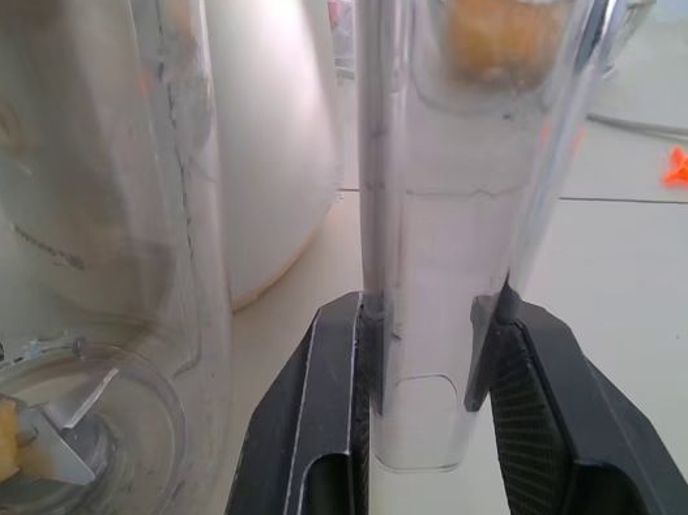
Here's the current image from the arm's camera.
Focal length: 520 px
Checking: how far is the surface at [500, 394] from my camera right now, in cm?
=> Its depth is about 8.0 centimetres.
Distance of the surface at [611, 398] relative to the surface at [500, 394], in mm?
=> Best guess: 18 millimetres.
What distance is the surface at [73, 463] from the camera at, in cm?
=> Roughly 12.1 centimetres from the viewpoint.
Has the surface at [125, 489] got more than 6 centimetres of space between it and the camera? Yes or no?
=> Yes
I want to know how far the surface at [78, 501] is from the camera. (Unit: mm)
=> I'd estimate 127 millimetres.
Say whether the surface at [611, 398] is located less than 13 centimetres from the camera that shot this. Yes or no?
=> Yes
